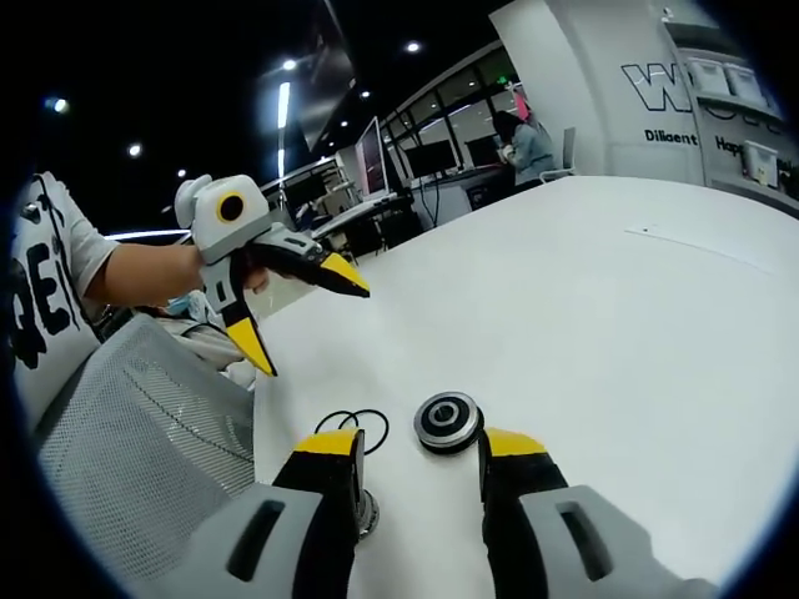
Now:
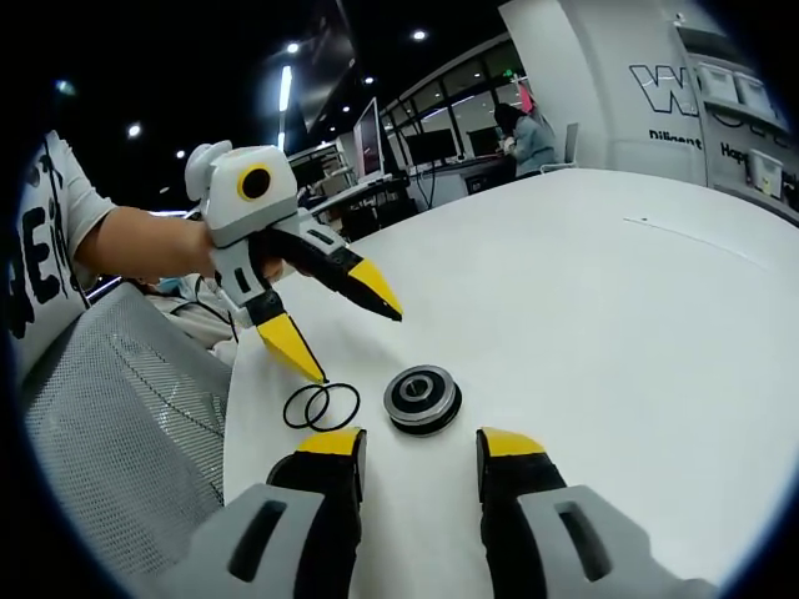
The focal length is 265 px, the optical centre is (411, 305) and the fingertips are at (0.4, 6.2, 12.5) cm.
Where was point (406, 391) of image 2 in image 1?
[434, 416]
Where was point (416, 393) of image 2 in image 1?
[443, 418]
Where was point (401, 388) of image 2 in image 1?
[430, 414]
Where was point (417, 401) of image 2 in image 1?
[445, 425]
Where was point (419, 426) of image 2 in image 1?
[447, 448]
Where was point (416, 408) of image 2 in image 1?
[444, 432]
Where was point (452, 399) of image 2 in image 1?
[476, 422]
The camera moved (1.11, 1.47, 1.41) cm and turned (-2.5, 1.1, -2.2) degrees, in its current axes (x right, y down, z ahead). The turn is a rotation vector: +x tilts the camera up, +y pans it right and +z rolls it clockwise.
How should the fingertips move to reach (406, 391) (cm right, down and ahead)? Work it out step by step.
Same point in image 1: (434, 416)
Lens distortion: small
With the camera's turn undone = (434, 416) rotated by (2.5, -1.1, 2.2) degrees = (425, 403)
Parallax in x = 425 − 406 = 19 px
Pixels from centre = 425 − 411 = 14 px
Depth = (focal length × move right − pixels from centre × move ahead) ÷ parallax = (265 × 1.11 − 14 × 1.41) ÷ 19 = (294.15 − 19.74) ÷ 19 = 274.41 ÷ 19 = 14.4 cm
Right of the camera = (x − centre x) × depth ÷ focal length = (406 − 411) × 14.4 ÷ 265 = -0.3 cm
Down from the camera = (y − centre y) × depth ÷ focal length = (391 − 305) × 14.4 ÷ 265 = 4.7 cm
Offset = (right, down, depth) − fingertips = (-0.3, 4.7, 14.4) − (0.4, 6.2, 12.5) = (-0.7, -1.5, 1.9) cm
Between the fingers? no
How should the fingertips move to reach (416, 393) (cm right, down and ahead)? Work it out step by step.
Same point in image 1: (443, 418)
Lens distortion: too large to triangulate
Estimated depth ≈ 14.1 cm
Right of the camera ≈ 0.3 cm
Down from the camera ≈ 4.9 cm
Offset = (right, down, depth) − fingertips = (0.3, 4.9, 14.1) − (0.4, 6.2, 12.5) = (-0.1, -1.3, 1.6) cm
Between the fingers? no
